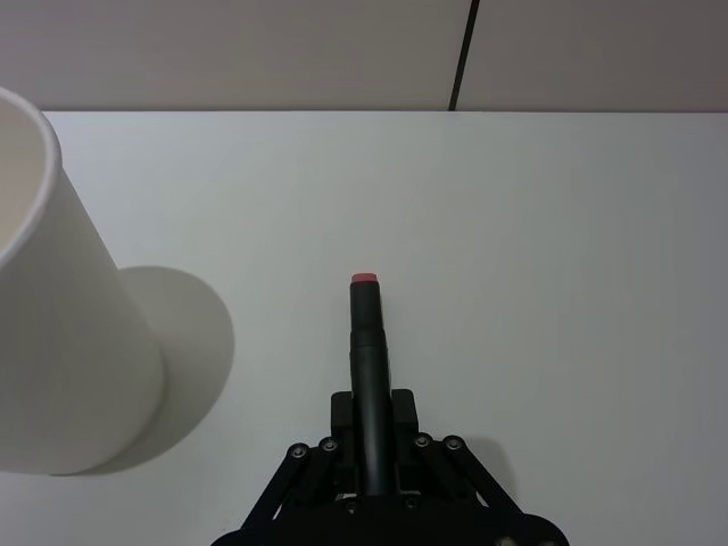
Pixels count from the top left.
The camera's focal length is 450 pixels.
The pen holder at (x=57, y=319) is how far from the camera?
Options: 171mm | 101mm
101mm
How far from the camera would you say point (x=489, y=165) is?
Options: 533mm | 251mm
251mm
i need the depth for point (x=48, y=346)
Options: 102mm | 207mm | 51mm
102mm
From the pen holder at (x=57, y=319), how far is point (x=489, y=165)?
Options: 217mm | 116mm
217mm
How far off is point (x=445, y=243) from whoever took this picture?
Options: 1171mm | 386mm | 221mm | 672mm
221mm
